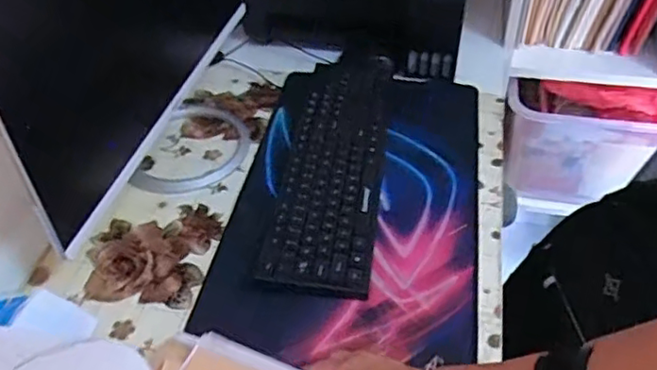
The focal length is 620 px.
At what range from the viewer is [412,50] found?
3.143 feet

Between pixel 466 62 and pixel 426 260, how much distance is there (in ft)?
1.69

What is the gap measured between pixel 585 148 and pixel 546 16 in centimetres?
26.8

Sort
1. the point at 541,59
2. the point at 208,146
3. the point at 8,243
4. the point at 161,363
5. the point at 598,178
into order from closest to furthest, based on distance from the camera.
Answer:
1. the point at 161,363
2. the point at 8,243
3. the point at 208,146
4. the point at 541,59
5. the point at 598,178

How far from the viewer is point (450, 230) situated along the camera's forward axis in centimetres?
73.3

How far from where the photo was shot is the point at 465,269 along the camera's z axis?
27.44 inches

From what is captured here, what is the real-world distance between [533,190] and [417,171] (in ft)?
1.77

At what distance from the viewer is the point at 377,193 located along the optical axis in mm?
773

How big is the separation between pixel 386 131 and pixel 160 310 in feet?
1.26

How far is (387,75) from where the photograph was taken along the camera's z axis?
0.97 meters

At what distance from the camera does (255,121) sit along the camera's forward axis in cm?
90.8

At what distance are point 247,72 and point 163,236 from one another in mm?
356

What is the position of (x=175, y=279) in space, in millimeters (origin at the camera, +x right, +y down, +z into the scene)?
(-174, 107, 700)

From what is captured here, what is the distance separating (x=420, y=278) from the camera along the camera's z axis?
687 millimetres

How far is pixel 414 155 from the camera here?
33.12 inches

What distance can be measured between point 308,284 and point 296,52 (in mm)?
500

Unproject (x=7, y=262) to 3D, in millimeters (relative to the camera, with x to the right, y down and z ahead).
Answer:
(-363, 88, 699)

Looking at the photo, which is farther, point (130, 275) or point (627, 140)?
point (627, 140)

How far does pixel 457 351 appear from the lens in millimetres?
626

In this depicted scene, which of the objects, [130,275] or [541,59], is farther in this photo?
[541,59]

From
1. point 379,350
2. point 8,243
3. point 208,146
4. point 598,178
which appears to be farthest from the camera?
point 598,178

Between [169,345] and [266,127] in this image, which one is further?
[266,127]

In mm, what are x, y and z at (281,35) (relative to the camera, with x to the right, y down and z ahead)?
(-78, -251, 1038)
